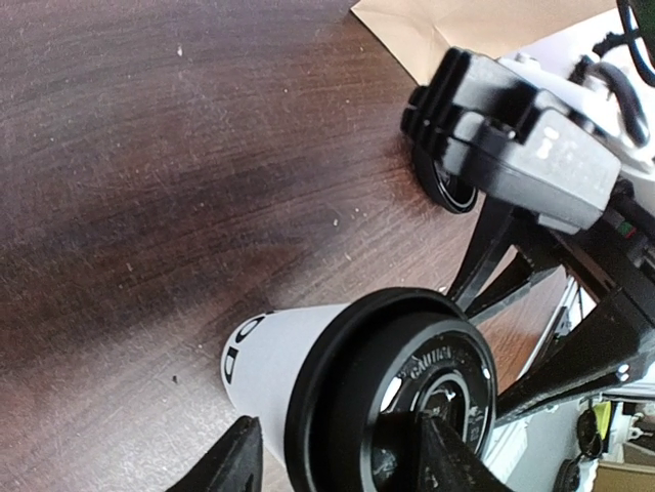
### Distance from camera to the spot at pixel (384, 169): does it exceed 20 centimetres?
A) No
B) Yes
B) Yes

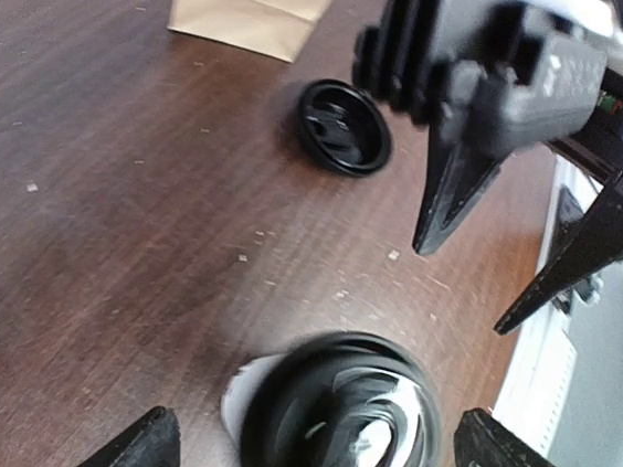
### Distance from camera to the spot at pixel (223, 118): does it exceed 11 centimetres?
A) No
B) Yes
B) Yes

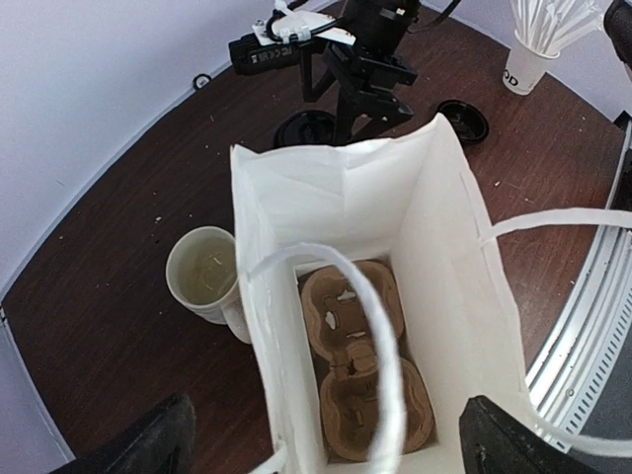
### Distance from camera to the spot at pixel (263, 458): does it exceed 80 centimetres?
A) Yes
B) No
B) No

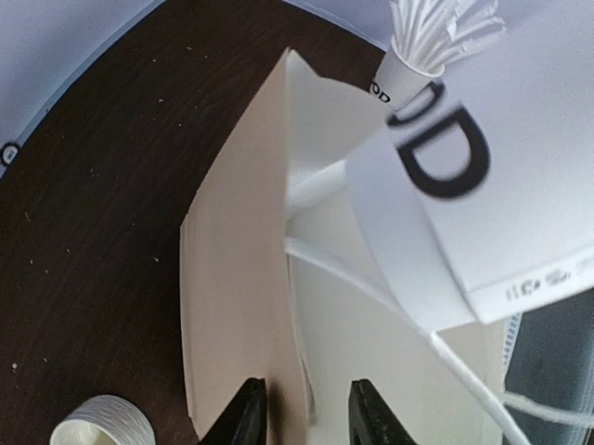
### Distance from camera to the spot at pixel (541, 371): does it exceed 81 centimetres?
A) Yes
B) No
B) No

